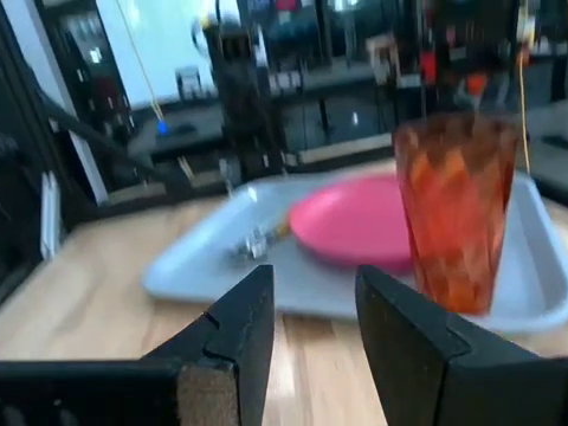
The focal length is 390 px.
whats the distance to the tray at (189, 276) from the gripper fingers
Give it in cm.
Answer: Roughly 40.0 cm
Estimate how far the cup at (460, 262) sits to the left or right of the gripper tips. Give it in cm.
Answer: Right 13.3 cm
what's the forward distance to the cup at (460, 262) from the fingertips along the tool axis
Give it in cm.
Answer: Roughly 17.7 cm
